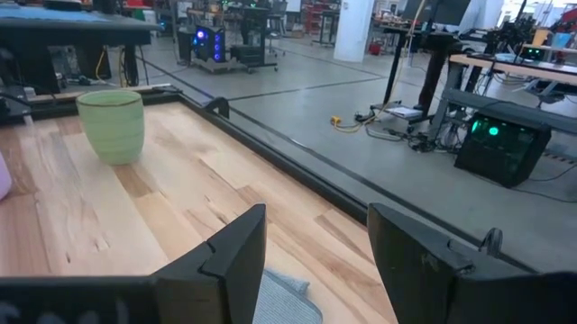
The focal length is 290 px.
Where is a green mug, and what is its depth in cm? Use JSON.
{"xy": [111, 108], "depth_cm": 41.7}
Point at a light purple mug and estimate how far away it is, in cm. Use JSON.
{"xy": [4, 175], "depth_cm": 37.0}
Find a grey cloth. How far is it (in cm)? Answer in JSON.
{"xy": [285, 307], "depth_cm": 26.0}
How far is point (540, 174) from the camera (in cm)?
236.8
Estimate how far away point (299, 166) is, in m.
0.497
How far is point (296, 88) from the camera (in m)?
4.196
